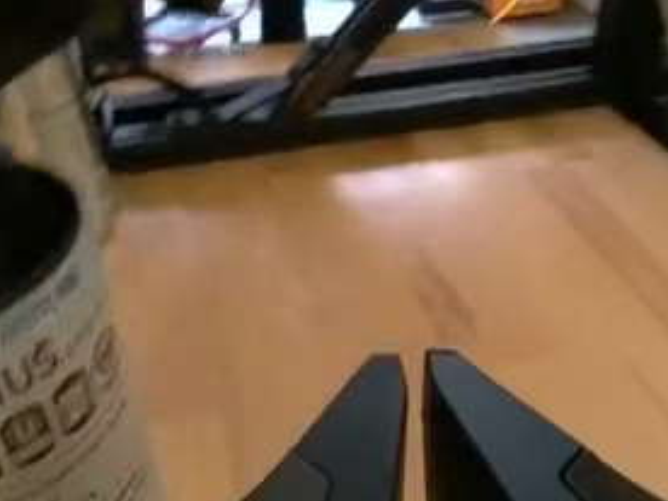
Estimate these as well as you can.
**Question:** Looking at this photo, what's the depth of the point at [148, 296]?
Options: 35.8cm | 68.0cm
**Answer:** 35.8cm

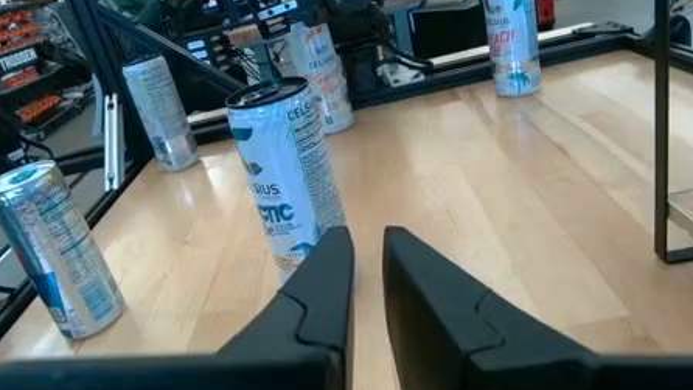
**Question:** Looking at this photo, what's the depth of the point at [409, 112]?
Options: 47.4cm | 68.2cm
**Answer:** 68.2cm

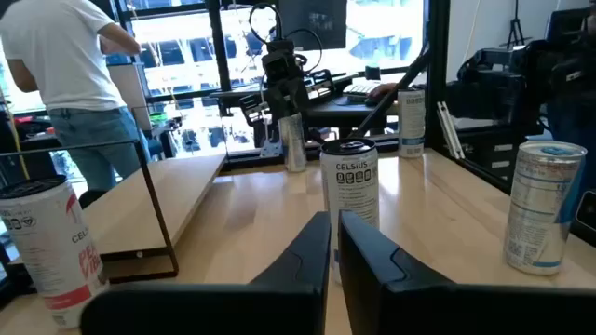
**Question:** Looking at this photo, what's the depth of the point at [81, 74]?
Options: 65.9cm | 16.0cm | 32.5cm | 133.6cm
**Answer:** 133.6cm

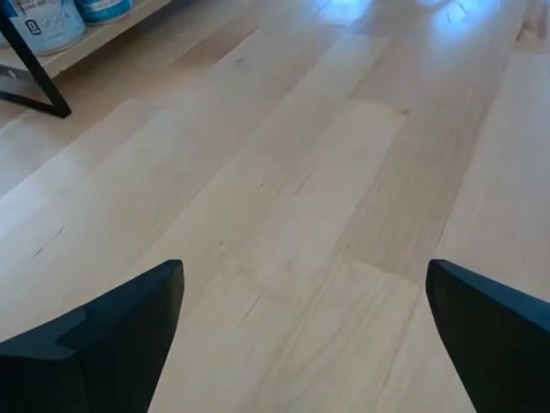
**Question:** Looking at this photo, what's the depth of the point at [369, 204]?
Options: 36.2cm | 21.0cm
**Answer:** 21.0cm

